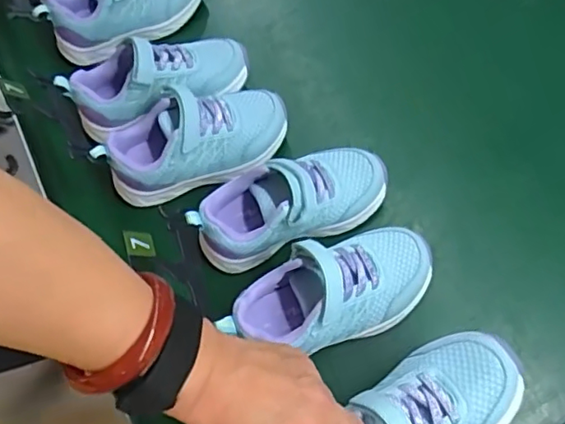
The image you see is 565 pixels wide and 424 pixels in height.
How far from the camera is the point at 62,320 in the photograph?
27.0cm

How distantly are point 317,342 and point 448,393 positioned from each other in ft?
0.323

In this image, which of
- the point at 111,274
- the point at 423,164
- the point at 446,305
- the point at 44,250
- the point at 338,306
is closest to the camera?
the point at 44,250

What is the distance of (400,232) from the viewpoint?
446 mm

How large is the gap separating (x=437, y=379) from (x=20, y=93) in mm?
372

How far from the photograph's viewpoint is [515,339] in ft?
1.485

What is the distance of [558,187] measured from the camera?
19.27 inches

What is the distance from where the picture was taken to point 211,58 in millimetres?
523

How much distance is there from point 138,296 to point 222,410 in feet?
0.259

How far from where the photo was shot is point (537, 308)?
0.461 m

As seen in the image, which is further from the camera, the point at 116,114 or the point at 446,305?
the point at 116,114

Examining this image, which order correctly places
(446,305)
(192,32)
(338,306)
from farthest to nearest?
1. (192,32)
2. (446,305)
3. (338,306)

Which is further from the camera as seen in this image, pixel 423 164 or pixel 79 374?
pixel 423 164

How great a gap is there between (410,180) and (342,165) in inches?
2.80

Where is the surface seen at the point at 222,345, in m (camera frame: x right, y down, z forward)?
(-0.035, 0.078, 0.337)

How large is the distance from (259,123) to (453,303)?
0.222m

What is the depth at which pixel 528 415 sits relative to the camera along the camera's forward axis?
42.0cm

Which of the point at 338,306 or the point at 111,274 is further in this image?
the point at 338,306

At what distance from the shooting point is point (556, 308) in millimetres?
460

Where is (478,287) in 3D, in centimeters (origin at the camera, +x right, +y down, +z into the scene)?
(16.1, 6.2, 47.0)

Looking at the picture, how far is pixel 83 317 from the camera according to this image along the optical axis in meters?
0.277

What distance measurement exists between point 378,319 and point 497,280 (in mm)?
114

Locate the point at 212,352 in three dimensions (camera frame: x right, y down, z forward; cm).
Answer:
(-3.9, 7.9, 32.4)
